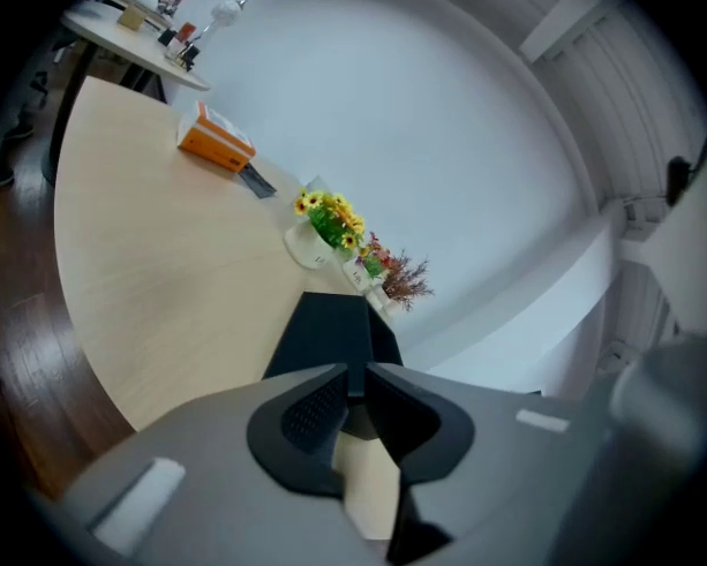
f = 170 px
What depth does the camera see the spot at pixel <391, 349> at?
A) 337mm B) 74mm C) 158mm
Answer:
A
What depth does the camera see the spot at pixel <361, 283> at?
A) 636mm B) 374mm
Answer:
A
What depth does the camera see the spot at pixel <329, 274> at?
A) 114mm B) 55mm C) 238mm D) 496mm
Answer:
D
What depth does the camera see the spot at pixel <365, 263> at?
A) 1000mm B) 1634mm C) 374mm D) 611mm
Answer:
D
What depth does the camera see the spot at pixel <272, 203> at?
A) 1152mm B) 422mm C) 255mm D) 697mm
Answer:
B
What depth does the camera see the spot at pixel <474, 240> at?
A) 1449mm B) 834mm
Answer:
B
